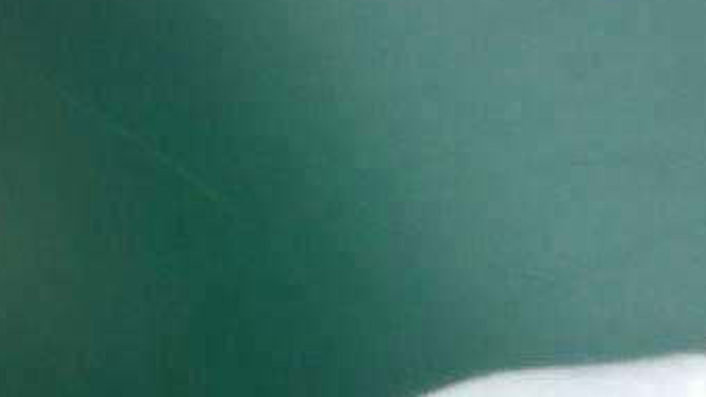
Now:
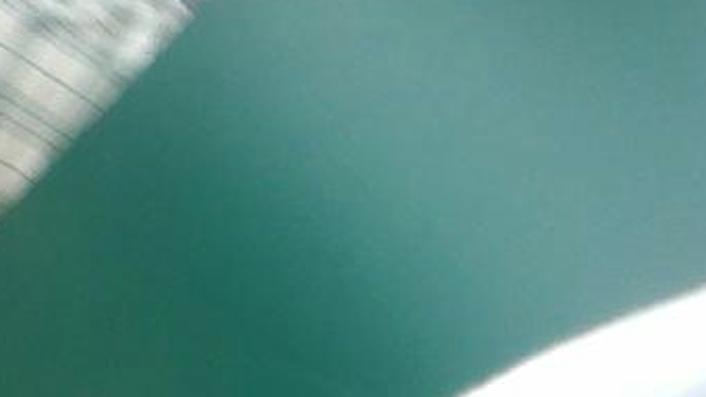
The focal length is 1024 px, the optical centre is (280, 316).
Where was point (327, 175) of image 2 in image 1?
out of view
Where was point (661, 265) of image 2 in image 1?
[674, 27]
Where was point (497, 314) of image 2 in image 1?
[387, 64]
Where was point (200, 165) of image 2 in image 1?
out of view
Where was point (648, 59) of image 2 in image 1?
out of view
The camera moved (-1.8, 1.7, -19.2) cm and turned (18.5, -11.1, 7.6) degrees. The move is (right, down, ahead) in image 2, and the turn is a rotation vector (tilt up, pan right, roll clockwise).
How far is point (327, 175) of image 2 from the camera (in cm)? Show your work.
Match in image 1: out of view, so can't triangulate
Depth ≈ 55.0 cm
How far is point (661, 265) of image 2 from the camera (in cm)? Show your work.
Match in image 1: (674, 27)
Lens distortion: small
Corrected for the turn = (674, 27) rotated by (-18.5, 11.1, -7.6) degrees = (875, 289)
Disparity in x = 875 − 661 = 214 px
Pixels from centre = 875 − 280 = 595 px
Depth = (focal length × move right − pixels from centre × move ahead) / disparity = (1024 × (-1.8) − 595 × (-19.2)) / 214 = (-1843.2 − (-11424)) / 214 = 9580.8 / 214 = 44.8 cm
